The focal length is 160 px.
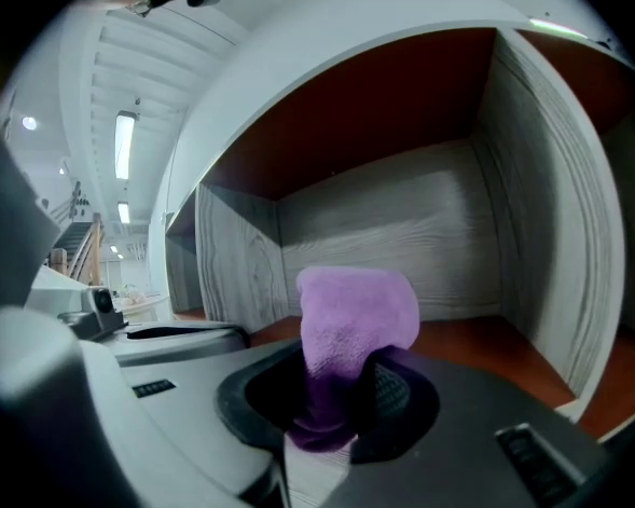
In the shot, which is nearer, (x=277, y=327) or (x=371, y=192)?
(x=371, y=192)

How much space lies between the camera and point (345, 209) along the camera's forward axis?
0.210 m

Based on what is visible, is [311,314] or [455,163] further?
[455,163]

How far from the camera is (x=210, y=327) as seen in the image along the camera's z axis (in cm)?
9.9

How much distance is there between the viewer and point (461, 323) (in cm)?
13.1

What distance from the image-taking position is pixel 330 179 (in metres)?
0.221

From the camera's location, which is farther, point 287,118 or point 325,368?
point 287,118

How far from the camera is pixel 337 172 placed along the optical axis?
20.8cm

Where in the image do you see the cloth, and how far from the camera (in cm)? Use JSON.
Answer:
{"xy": [356, 313], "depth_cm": 7.9}

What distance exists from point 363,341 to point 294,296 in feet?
0.683

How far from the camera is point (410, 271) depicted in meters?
0.168

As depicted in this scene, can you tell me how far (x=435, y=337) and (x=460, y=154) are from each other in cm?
20.0

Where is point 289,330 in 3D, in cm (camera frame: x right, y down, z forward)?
(-3.9, 10.5, 21.0)

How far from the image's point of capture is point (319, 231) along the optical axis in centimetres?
23.4

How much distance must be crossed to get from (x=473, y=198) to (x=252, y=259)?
288 mm

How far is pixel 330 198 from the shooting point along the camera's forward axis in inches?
8.74

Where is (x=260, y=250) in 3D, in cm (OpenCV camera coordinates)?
(-8.7, -0.5, 24.1)

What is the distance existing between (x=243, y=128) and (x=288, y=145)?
0.151ft
